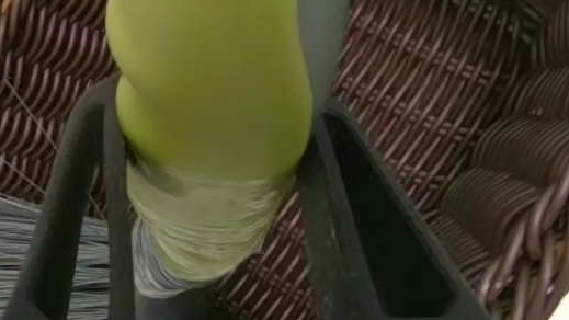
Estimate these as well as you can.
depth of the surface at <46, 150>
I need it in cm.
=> Depth: 29.0 cm.
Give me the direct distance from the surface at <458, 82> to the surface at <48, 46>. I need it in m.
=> That's roughly 0.155 m.
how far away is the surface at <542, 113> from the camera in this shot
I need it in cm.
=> Its depth is about 23.3 cm.
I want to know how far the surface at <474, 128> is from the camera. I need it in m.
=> 0.272 m or so.
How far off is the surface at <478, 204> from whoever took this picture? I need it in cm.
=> Looks like 23.2 cm.
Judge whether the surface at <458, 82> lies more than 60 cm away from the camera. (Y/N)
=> N.
